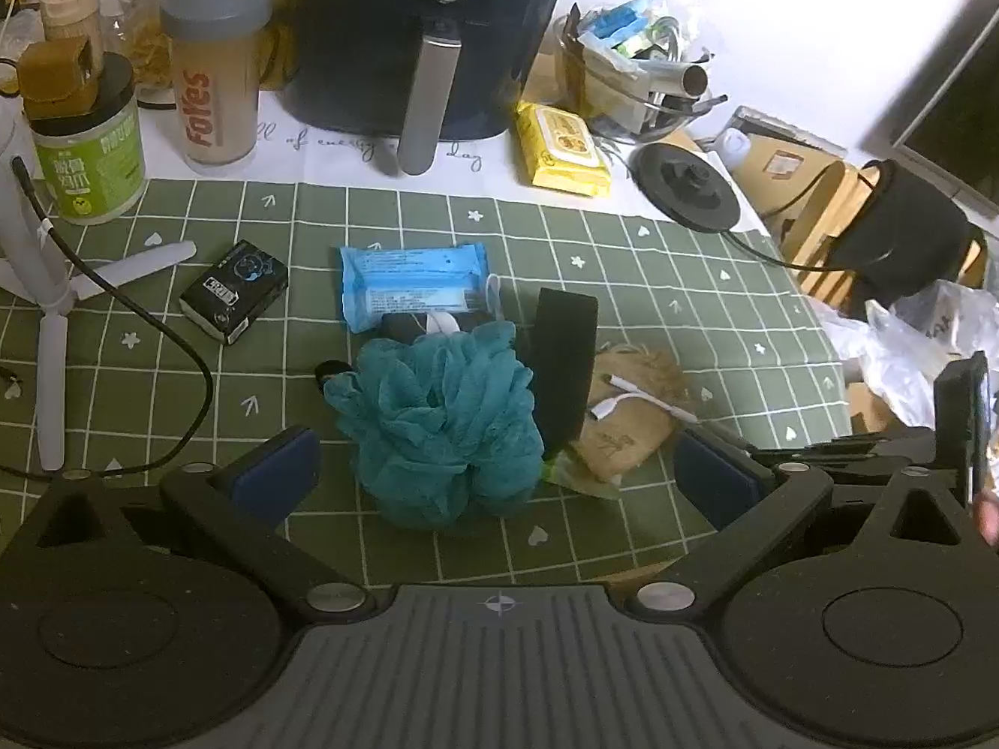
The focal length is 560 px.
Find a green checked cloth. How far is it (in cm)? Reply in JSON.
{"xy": [654, 284], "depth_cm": 54.9}
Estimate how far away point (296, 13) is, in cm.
45.7
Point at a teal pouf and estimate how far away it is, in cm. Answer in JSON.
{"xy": [440, 423], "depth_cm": 30.1}
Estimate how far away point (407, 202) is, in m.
0.51
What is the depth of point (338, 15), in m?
0.43
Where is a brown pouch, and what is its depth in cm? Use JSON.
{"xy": [628, 416], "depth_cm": 40.9}
